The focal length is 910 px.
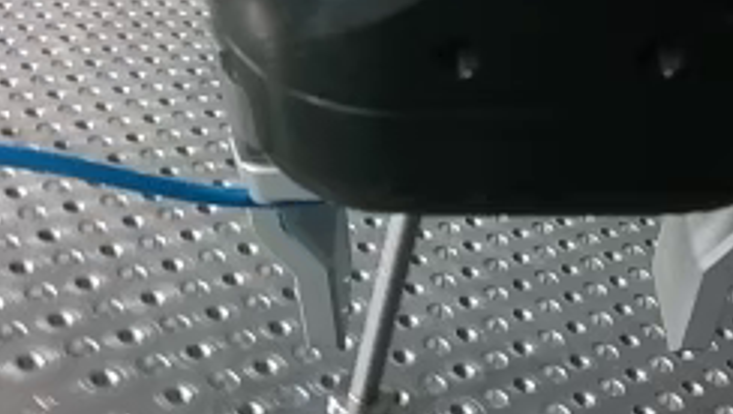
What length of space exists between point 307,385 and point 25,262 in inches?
3.86

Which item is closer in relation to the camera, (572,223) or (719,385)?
(719,385)

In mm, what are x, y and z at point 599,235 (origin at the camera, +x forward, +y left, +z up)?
(384, -99, -12)

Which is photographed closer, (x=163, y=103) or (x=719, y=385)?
(x=719, y=385)

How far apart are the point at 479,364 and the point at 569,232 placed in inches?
4.36

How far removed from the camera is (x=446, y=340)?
298mm

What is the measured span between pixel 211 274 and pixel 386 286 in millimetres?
88

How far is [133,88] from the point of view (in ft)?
1.37

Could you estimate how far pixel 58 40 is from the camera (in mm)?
445

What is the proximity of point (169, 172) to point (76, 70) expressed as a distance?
90 mm

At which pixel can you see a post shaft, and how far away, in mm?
[374,340], 245 mm

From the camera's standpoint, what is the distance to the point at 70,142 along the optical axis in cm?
36.3

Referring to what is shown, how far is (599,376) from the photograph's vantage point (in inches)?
11.65

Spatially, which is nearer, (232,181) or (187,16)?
(232,181)

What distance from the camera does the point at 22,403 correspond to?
23.9 centimetres

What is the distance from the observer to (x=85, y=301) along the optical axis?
11.00 inches

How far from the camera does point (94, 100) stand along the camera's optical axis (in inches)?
15.68

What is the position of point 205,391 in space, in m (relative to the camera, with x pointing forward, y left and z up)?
(0.255, 0.045, -0.051)
